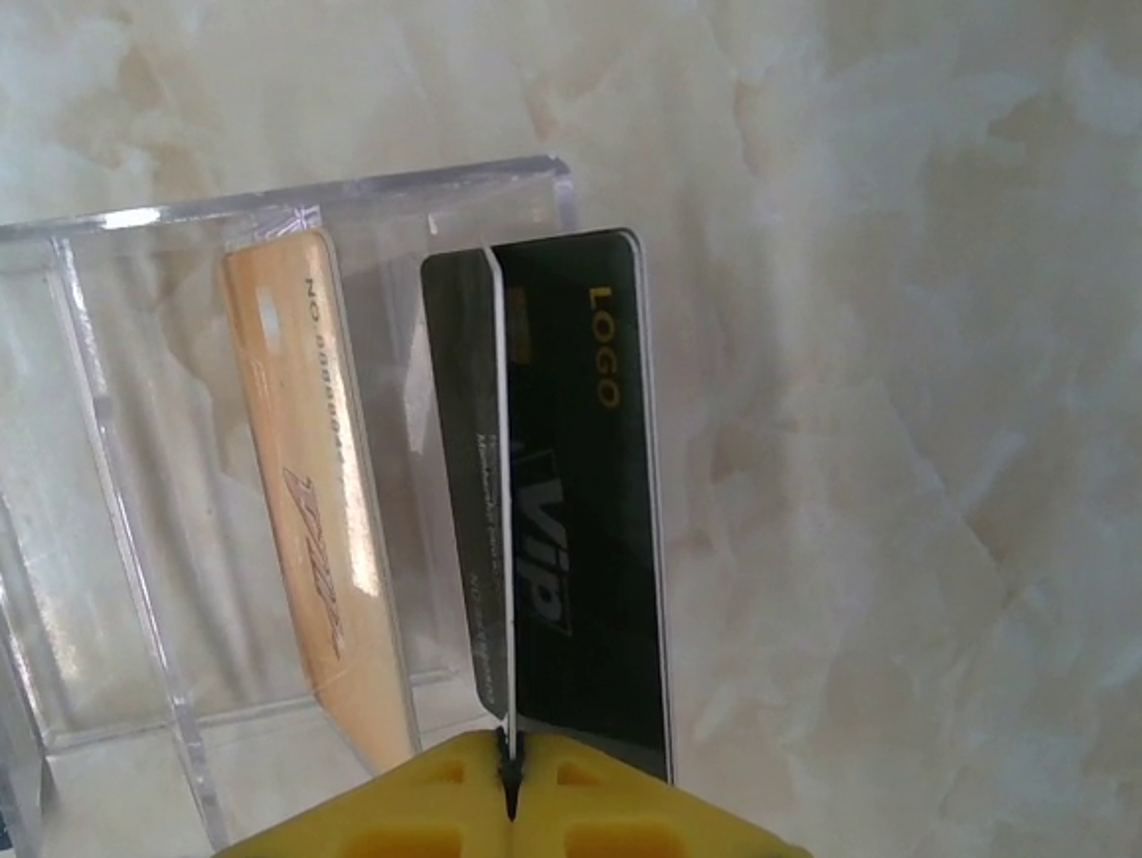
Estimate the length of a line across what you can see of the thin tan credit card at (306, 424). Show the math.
True size ≈ 8.3 cm
Edges: (272, 242), (370, 763)
Apparent size = sqrt((370 - 272)^2 + (763 - 242)^2) = 530 px
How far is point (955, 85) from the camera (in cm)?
17.2
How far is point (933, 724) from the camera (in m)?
0.218
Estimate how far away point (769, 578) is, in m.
0.195
